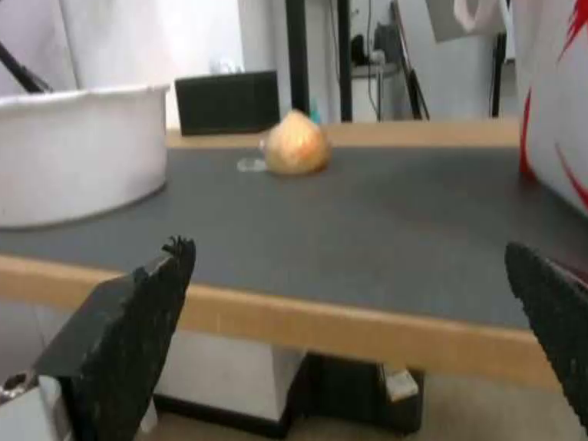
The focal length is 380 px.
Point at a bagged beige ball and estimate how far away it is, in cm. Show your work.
Location: (295, 147)
Edge pixels: (265, 142), (328, 142)
Apparent span = 328 − 265 = 63 px
Physical span ≈ 8.3 cm
Depth = focal length × physical span / apparent span = 380 × 8.3 / 63 = 50.1 cm
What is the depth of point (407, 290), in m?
0.254
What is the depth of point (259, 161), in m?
0.576
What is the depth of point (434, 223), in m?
0.336
